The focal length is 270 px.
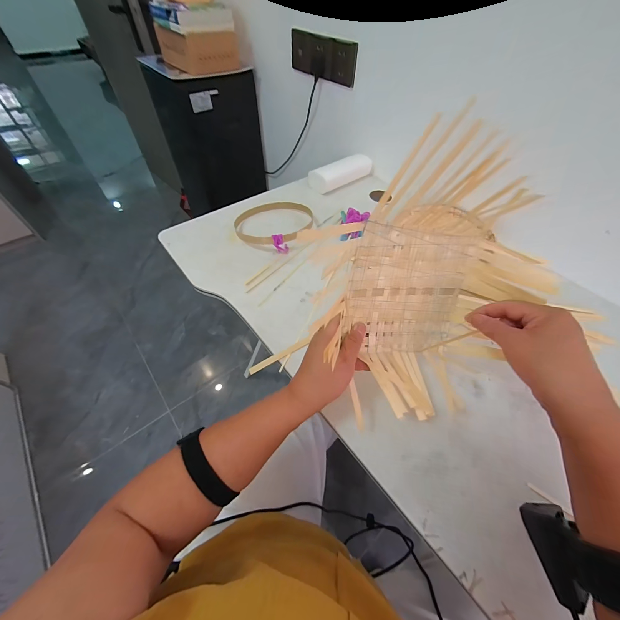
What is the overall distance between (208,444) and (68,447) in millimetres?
1104

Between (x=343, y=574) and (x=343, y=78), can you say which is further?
(x=343, y=78)

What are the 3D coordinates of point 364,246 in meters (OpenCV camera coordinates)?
(0.058, -0.067, 0.287)

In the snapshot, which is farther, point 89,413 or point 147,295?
point 147,295

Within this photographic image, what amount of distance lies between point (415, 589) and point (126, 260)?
2.145 meters

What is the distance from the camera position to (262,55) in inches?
35.98

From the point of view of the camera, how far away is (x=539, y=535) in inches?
9.83

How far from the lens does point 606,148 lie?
20.98 inches

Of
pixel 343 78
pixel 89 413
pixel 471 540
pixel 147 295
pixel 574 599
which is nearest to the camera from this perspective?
pixel 574 599

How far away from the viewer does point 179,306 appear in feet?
4.614

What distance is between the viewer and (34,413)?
1.041 metres

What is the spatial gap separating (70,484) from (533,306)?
137.5 cm

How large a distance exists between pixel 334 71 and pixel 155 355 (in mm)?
1253

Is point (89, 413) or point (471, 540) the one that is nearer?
point (471, 540)

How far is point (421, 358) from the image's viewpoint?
37.5 cm

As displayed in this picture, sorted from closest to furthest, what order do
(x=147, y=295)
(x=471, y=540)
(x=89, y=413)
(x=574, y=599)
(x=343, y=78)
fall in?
1. (x=574, y=599)
2. (x=471, y=540)
3. (x=343, y=78)
4. (x=89, y=413)
5. (x=147, y=295)

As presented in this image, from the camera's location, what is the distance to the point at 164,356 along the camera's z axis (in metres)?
1.241

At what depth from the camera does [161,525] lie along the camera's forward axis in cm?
25.0

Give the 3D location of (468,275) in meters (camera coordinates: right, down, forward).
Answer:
(0.203, -0.045, 0.347)

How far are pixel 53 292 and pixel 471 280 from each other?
6.002ft

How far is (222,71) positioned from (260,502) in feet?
3.962

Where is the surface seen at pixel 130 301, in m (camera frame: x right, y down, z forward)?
(-0.928, -0.043, 1.403)

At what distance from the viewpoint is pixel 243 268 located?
1.833ft
